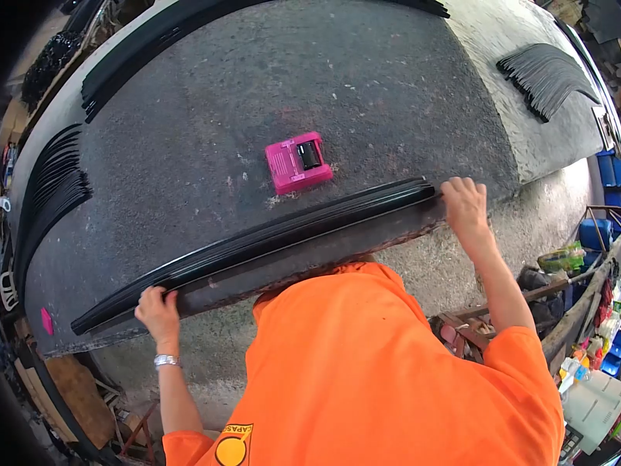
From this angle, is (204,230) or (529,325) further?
(204,230)

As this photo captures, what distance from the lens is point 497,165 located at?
0.447 meters

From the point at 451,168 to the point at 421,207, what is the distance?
126 mm

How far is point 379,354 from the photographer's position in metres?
0.240

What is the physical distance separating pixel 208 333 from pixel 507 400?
151.1cm

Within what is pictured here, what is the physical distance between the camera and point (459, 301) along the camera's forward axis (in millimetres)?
1325

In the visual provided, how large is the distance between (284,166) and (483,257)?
403 mm

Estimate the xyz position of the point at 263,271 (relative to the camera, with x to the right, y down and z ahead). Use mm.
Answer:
(-95, 76, 471)

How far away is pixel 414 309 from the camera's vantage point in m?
0.382

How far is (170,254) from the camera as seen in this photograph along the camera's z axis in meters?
0.473

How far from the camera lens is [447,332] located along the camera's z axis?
1.255 metres

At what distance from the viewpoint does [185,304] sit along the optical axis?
48.4 cm

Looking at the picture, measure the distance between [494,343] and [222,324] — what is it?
1.391m

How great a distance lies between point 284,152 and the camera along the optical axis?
0.435m

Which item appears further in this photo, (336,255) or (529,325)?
(336,255)

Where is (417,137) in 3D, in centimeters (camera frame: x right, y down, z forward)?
(22.8, -21.3, 45.6)

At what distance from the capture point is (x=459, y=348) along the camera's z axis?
0.990 m

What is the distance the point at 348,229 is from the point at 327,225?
0.041m

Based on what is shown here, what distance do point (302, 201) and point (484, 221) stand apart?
35.4 centimetres

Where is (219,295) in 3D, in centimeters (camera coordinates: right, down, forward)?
(-19.9, 13.2, 48.0)
